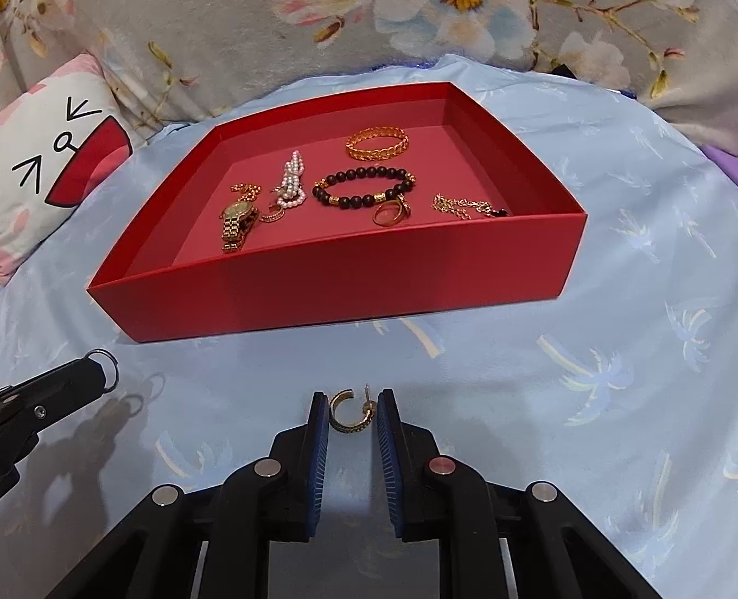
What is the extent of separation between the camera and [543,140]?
0.256 m

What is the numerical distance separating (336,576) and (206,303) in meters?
0.126

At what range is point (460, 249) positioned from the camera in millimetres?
125

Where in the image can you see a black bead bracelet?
(364,187)

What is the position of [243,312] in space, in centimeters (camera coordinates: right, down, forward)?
(-5.8, 0.6, 14.9)

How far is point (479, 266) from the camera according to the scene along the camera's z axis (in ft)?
0.432

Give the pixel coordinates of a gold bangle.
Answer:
(377, 141)

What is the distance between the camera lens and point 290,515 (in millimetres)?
62

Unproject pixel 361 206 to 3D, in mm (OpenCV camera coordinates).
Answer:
(-4, -62, 219)

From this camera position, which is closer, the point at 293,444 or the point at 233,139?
the point at 293,444

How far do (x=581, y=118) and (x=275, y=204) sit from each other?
12.91 inches

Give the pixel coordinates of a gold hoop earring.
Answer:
[348,413]

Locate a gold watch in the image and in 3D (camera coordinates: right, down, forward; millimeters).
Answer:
[236, 220], at (-86, -52, 204)

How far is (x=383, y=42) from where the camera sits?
38.4cm

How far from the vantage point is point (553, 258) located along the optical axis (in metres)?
0.128

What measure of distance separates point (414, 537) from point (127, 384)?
0.552ft

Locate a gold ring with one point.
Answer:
(389,212)

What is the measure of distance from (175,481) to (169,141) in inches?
19.88

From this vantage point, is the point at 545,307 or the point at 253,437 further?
the point at 545,307

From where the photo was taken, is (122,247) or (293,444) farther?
(122,247)

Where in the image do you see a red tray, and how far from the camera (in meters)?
[349, 281], 0.136 meters

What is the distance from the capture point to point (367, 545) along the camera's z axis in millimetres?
90

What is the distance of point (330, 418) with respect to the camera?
0.123 m
